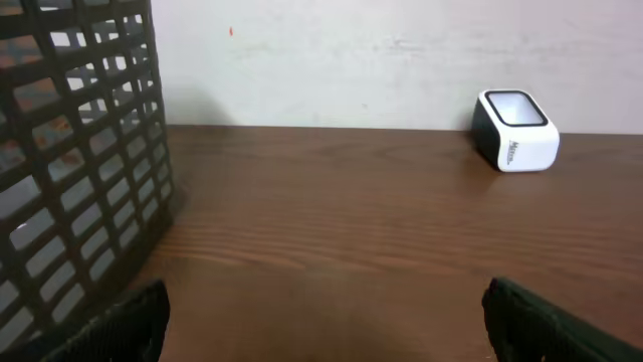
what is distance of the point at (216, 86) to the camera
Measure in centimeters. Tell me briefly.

Estimated at 58.6 cm.

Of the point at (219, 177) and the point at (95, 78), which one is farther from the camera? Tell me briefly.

Probably the point at (219, 177).

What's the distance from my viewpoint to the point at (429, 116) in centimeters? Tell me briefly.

Its depth is about 58.9 cm.

